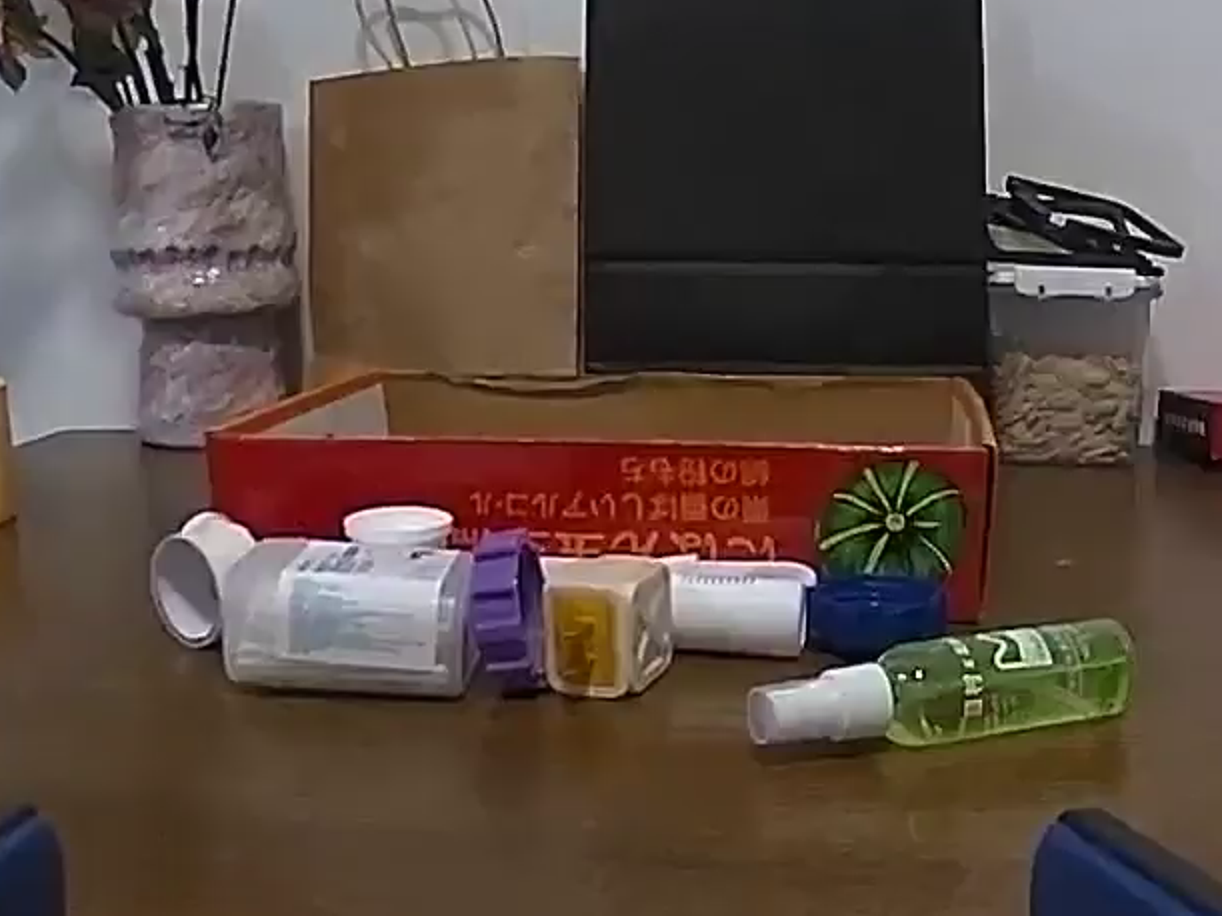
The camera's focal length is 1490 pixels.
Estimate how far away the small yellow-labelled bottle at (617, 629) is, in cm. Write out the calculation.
Real size ≈ 4.5 cm
Endpoints: (547, 629), (673, 629)
Apparent size = 673 − 547 = 126 px
Depth = focal length × real size / apparent size = 1490 × 4.5 / 126 = 53.2 cm
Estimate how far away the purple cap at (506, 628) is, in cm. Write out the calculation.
Real size ≈ 5.6 cm
Endpoints: (503, 530), (508, 694)
Apparent size = √((508 − 503)² + (694 − 530)²) = 164 px
Depth = focal length × real size / apparent size = 1490 × 5.6 / 164 = 50.9 cm
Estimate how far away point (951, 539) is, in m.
0.57
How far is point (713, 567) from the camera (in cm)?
56.1
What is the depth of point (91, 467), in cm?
96.8
